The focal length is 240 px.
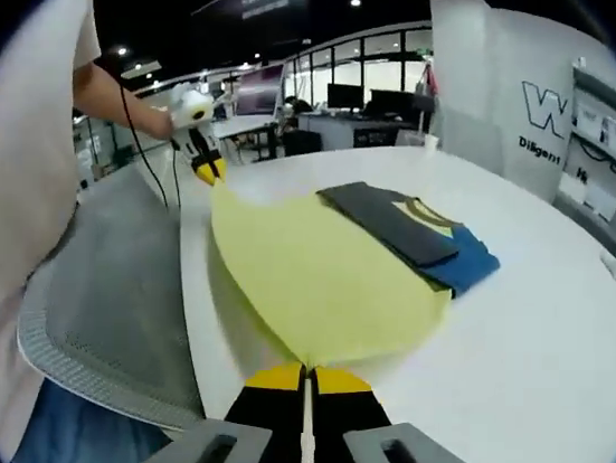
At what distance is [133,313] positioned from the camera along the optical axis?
0.181 metres

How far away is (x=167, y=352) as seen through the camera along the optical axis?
0.611 ft

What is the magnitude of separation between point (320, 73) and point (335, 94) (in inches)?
116.04

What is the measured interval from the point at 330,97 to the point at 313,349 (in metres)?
3.019

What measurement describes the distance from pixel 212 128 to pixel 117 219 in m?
0.247

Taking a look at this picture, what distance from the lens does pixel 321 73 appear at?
472.3 cm

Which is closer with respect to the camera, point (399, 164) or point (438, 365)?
point (438, 365)

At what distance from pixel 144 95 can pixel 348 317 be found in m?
7.416

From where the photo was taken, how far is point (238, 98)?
38.18 inches

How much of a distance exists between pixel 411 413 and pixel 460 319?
0.435 ft

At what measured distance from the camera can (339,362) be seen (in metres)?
0.199

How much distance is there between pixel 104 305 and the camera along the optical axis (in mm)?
147

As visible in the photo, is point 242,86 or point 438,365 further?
point 242,86

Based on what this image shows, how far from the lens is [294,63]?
523.1cm

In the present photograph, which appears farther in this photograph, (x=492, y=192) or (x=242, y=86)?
(x=242, y=86)

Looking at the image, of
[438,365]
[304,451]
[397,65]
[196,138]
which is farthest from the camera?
[397,65]

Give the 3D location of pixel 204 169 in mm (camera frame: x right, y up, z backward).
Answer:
(-179, 112, -375)

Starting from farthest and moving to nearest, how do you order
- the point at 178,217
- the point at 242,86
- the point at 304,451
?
the point at 242,86 > the point at 178,217 > the point at 304,451

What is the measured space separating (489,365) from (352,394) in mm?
217

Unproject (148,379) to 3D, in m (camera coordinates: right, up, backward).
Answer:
(-0.135, -0.120, -0.135)

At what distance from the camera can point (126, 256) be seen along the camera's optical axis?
0.229m

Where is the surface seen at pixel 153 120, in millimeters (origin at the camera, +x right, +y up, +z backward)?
(-299, 230, -357)

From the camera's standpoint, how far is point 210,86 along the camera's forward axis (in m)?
5.128
